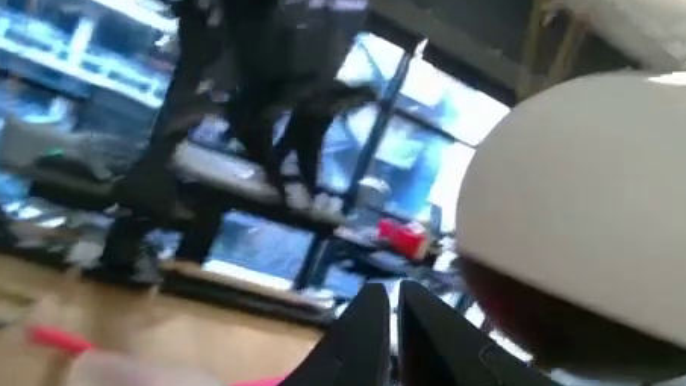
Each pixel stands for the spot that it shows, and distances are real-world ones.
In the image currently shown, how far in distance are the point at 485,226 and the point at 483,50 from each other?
4.210 metres

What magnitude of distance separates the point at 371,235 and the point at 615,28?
3.054 metres

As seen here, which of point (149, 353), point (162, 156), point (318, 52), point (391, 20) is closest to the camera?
point (318, 52)

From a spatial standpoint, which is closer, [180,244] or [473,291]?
[473,291]

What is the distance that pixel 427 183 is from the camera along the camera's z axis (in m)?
4.118

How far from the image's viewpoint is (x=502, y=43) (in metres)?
4.212

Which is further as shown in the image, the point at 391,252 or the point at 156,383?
the point at 391,252

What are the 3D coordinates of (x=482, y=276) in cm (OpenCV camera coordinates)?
(8.6, 5.2, 30.0)

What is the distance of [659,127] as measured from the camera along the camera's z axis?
0.884 ft

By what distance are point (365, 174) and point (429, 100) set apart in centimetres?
81.7

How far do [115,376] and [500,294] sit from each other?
346 mm

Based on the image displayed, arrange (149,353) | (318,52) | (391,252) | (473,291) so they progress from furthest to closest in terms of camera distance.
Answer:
(391,252)
(149,353)
(318,52)
(473,291)

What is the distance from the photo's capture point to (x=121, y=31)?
3.327m

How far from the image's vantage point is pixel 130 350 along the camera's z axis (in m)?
0.533

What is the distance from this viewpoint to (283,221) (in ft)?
3.970

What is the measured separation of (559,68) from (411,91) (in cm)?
145.8

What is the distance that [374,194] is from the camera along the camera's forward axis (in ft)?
12.466

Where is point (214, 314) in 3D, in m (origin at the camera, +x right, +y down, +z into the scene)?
(-0.192, 0.181, 0.723)

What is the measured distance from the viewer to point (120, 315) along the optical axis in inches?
23.76

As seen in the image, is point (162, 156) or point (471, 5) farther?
point (471, 5)

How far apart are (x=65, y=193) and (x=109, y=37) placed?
2.831 m

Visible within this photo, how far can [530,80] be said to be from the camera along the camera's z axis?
4.342 m

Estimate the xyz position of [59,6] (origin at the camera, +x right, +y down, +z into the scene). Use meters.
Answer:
(-1.822, -1.195, 3.189)
